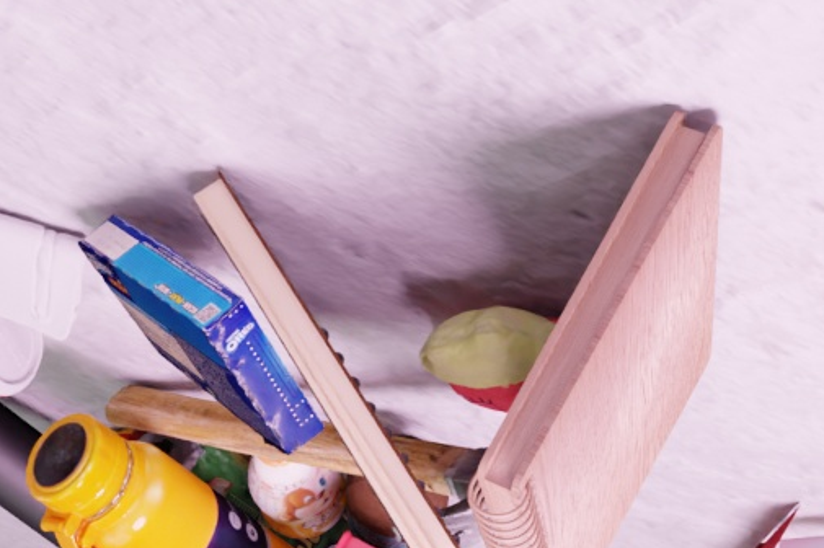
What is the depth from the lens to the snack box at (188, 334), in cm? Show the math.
Edges: (88, 233), (324, 428)
Physical span across the view ≈ 14.7 cm
Span in the image = √((324 - 88)² + (428 - 233)²) = 306 px
Focal length ≈ 1500 px
Depth = focal length · physical span / span in the image = 1500 · 14.7 / 306 = 72.1 cm
